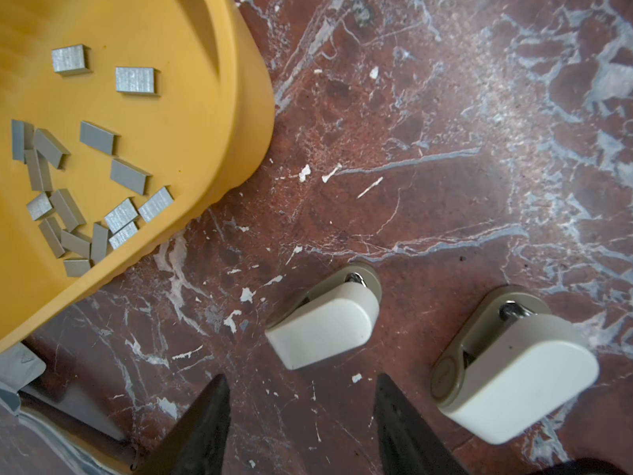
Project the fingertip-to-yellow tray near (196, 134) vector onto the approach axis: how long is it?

about 10.3 cm

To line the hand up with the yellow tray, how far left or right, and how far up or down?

left by 5.9 cm / up by 6.8 cm

